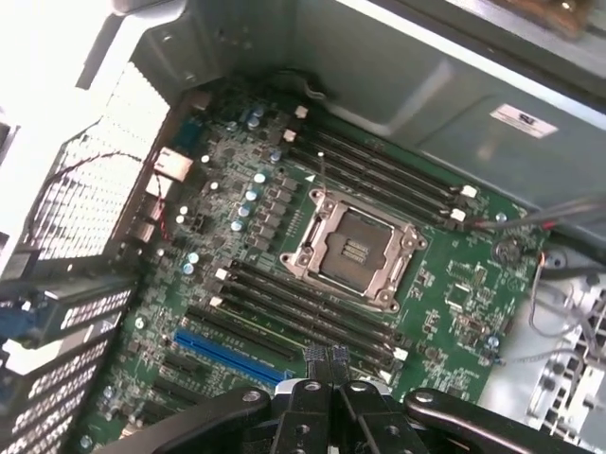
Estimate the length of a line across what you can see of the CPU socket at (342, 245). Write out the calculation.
Actual size ≈ 8.4 cm
Opposite edges: (306, 229), (403, 273)
Apparent size = √((403 − 306)² + (273 − 229)²) = 107 px
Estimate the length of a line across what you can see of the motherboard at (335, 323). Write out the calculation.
Actual size ≈ 29.1 cm
Opposite edges: (143, 261), (489, 373)
Apparent size = √((489 − 143)² + (373 − 261)²) = 364 px
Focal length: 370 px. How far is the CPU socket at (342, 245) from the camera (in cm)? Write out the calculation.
Depth = focal length × actual size ÷ apparent size = 370 × 8.4 ÷ 107 = 29.0 cm
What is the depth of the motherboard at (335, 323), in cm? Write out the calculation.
Depth = focal length × actual size ÷ apparent size = 370 × 29.1 ÷ 364 = 29.6 cm
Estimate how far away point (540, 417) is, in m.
0.314
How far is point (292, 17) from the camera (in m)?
0.201
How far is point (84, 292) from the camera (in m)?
0.209
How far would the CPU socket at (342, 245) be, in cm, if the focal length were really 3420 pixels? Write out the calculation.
Depth = focal length × actual size ÷ apparent size = 3420 × 8.4 ÷ 107 = 268.5 cm
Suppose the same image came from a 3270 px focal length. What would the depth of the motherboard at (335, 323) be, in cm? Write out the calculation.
Depth = focal length × actual size ÷ apparent size = 3270 × 29.1 ÷ 364 = 261.4 cm
